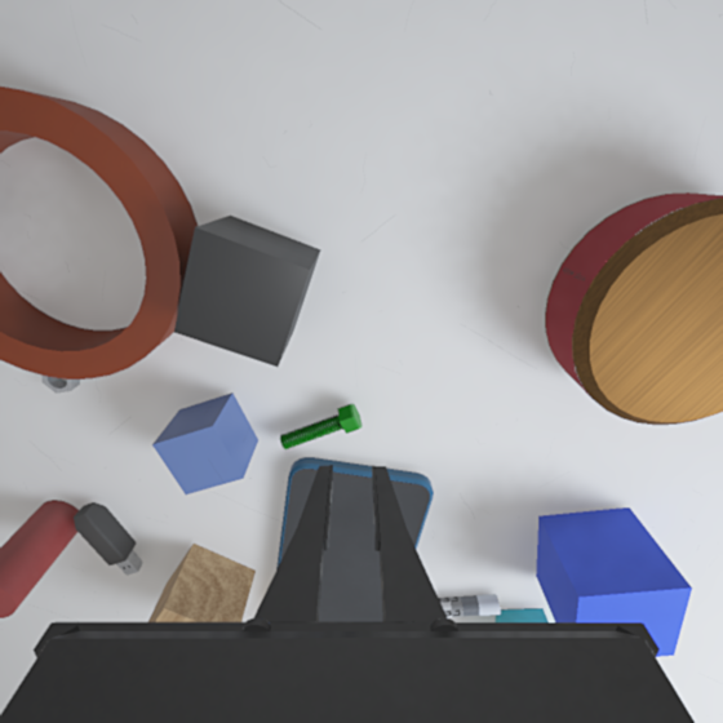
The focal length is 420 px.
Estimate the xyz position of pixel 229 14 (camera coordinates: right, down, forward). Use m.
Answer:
(-0.044, -0.115, 0.139)

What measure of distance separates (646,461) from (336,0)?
0.240 m

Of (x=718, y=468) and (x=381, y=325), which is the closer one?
(x=381, y=325)

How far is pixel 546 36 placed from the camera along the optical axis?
0.141 meters

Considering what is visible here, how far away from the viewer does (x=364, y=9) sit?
0.454 feet

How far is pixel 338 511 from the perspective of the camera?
21.8 centimetres

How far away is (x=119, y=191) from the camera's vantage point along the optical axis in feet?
0.459

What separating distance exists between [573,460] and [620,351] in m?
0.084

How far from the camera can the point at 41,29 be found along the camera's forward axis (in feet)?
0.464

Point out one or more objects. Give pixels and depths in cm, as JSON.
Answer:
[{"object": "phone", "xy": [353, 532], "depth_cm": 22.4}, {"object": "bolt", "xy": [324, 426], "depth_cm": 19.6}, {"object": "block", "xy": [244, 288], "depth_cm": 13.9}, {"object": "can", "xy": [646, 310], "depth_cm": 14.4}, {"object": "cube", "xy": [611, 573], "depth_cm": 19.3}]

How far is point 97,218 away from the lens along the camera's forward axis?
0.167 m

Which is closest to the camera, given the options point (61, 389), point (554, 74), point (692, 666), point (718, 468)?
point (554, 74)

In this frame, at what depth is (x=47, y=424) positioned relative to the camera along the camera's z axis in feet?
0.680

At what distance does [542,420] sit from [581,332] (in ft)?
0.219

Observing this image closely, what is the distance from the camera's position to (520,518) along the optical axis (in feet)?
0.754

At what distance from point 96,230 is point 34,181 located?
26 mm

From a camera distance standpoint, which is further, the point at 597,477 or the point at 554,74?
the point at 597,477

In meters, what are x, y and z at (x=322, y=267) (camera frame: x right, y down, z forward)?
(-0.016, -0.039, 0.174)
